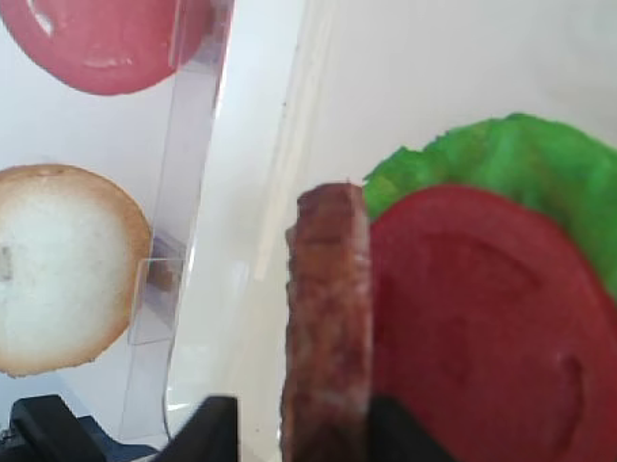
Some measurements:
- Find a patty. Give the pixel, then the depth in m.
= [327, 407], 0.106 metres
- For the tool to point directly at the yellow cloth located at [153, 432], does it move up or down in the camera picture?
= No yellow cloth in this image
